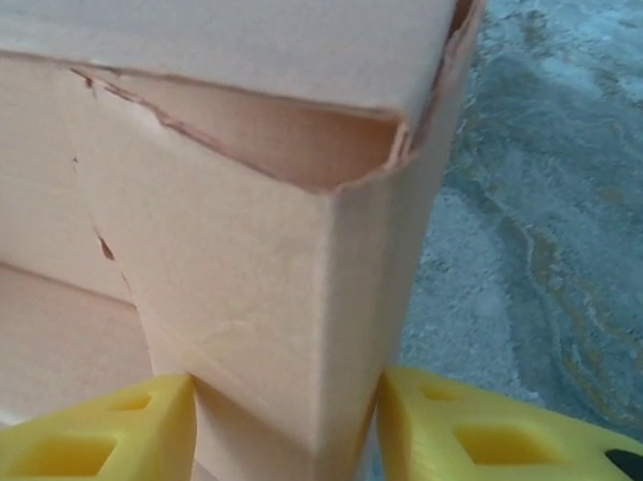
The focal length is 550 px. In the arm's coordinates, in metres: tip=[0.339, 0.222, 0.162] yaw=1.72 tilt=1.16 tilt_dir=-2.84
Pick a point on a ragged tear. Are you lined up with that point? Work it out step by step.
Ragged tear: pixel (235, 138)
Spot straight below the gripper: (283, 395)
Error right in the picture ≈ 0.011 m (measured parallel to the ground, though from here the point appears left of the landing spot)
Error up in the picture ≈ 0.013 m
Picture right, in the arm's axes = (cos(yaw), sin(yaw)) = (cos(1.72), sin(1.72)) = (-0.149, 0.989)
Picture up, in the arm's axes = (-sin(yaw), cos(yaw)) = (-0.989, -0.149)
Move = error right × picture right + error up × picture up = 0.011 × (-0.149, 0.989) + 0.013 × (-0.989, -0.149) = (-0.014, 0.009) m
Goal = tip + move = (0.339, 0.222) + (-0.014, 0.009) = (0.325, 0.231) m
Length of the move = √((-0.014)² + 0.009²) = 0.017 m
Lined up (within 0.02 m)? 0.017 < 0.02, so yes
